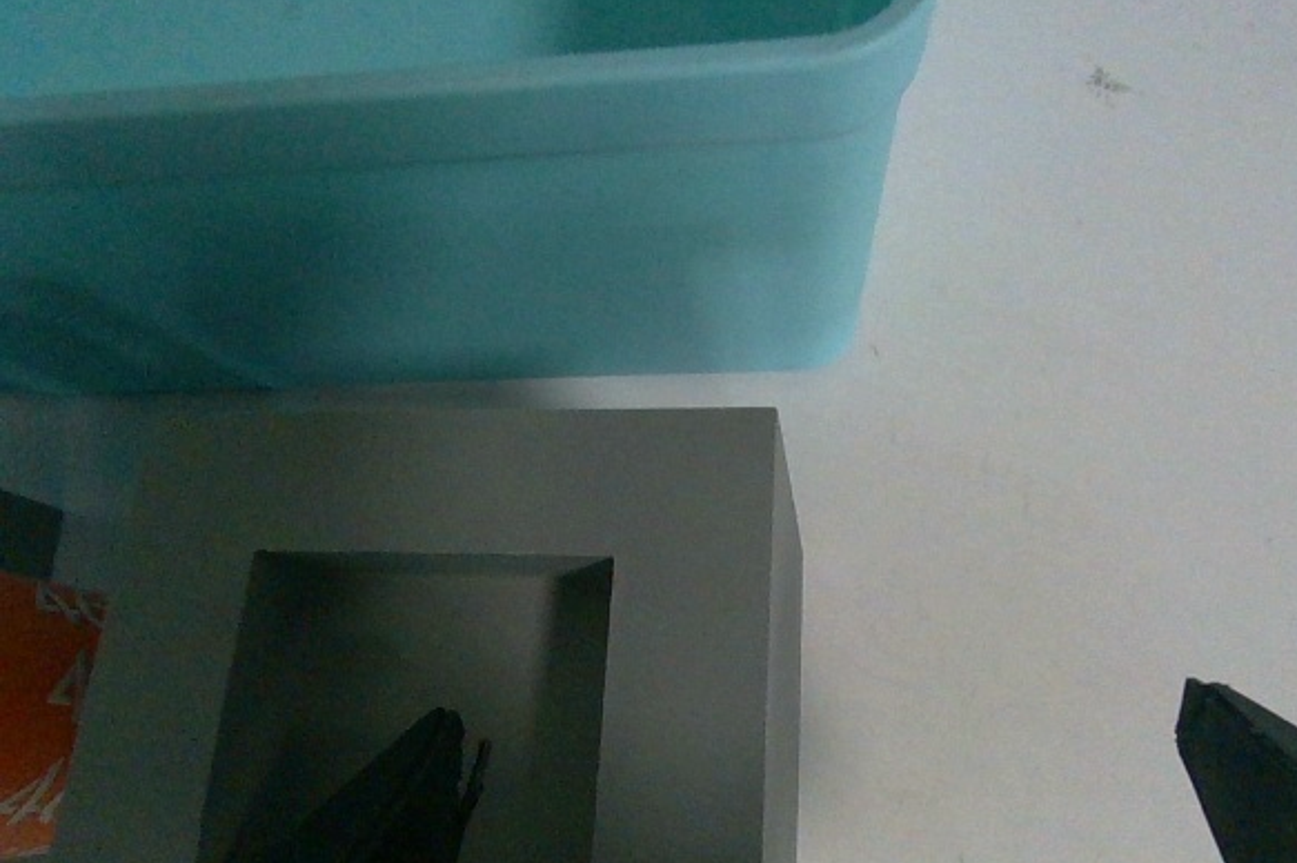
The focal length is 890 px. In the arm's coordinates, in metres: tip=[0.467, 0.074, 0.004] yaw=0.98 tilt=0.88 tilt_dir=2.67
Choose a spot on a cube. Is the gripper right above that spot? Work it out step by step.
Cube: pixel (692, 643)
Going straight down, the gripper lands at: (784, 721)
Offset right in the picture ≈ -0.011 m
Offset up in the picture ≈ 0.009 m
Picture right, in the arm's axes = (cos(yaw), sin(yaw)) = (cos(0.98), sin(0.98)) = (0.557, 0.830)
Picture up, in the arm's axes = (-sin(yaw), cos(yaw)) = (-0.830, 0.557)
Move = offset right · picture right + offset up · picture up = -0.011 · (0.557, 0.830) + 0.009 · (-0.830, 0.557) = (-0.014, -0.004) m
Target = tip + move = (0.467, 0.074) + (-0.014, -0.004) = (0.453, 0.070) m
Distance to move = √((-0.014)² + (-0.004)²) = 0.015 m
Lined up (within 0.02 m)? 0.015 < 0.02, so yes
